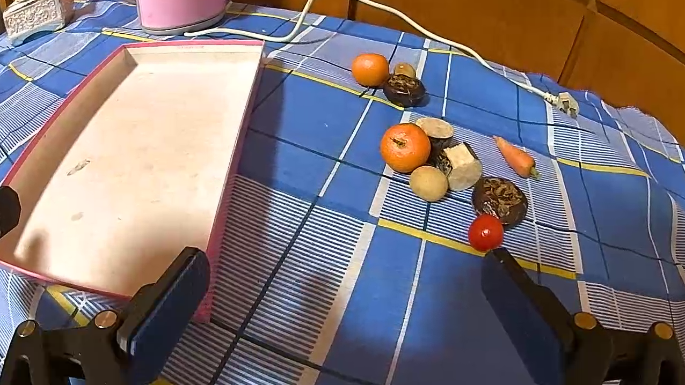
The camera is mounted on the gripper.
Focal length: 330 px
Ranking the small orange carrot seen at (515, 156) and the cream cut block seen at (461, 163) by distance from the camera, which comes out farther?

The small orange carrot.

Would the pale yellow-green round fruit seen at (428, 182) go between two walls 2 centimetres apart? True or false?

False.

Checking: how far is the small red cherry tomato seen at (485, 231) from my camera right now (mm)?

203 millimetres.

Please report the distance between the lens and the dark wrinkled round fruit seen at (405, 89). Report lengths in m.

0.334 metres.

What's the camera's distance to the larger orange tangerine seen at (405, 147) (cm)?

24.8 centimetres.

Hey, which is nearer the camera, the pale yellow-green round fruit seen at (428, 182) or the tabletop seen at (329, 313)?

The tabletop.

